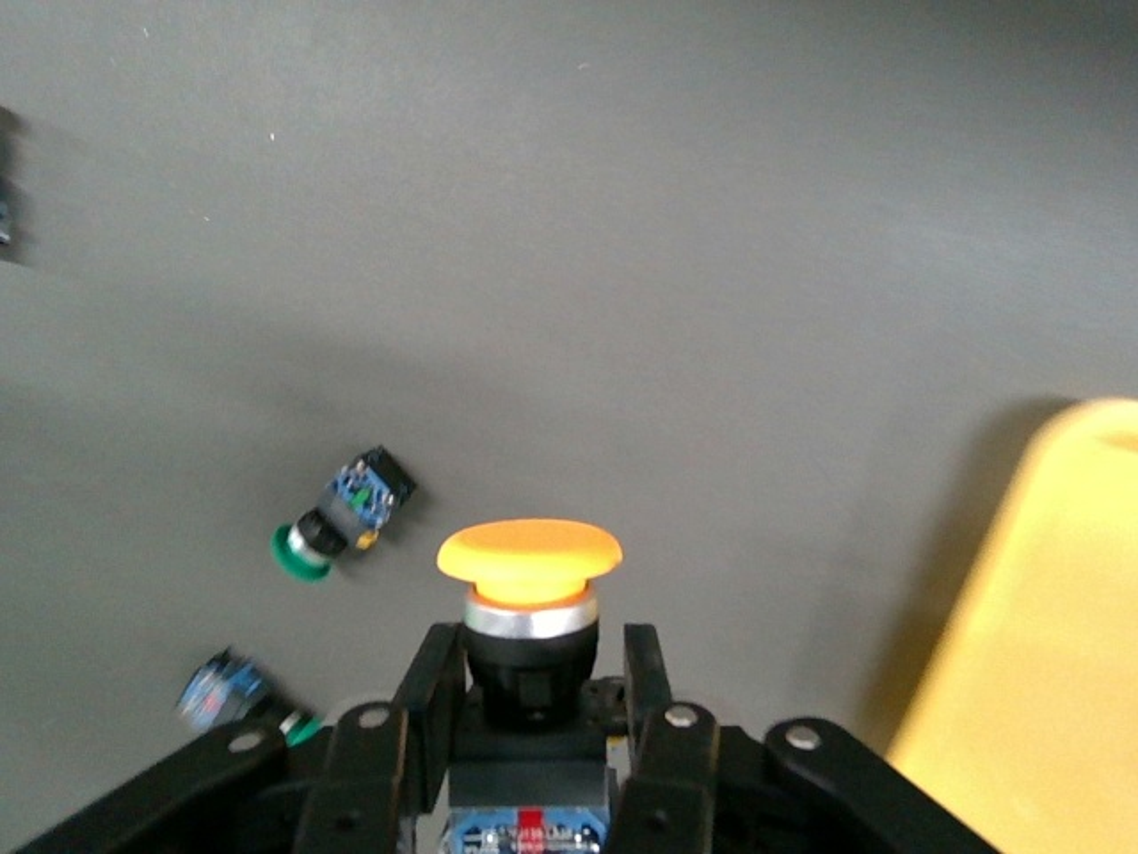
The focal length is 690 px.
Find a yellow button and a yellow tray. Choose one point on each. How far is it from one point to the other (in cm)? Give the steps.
Yellow button: pixel (520, 561), depth ≈ 13.8 cm
Yellow tray: pixel (1017, 733), depth ≈ 37.3 cm
Offset in the image plane ≈ 29.0 cm
Depth offset = 37.3 − 13.8 = 23.5 cm
Straight-line distance = √(offset in the image plane² + depth offset²) = √(29.0² + 23.5²) = 37.3 cm
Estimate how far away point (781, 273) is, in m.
0.341
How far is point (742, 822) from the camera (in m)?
0.104
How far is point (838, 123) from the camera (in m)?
0.323
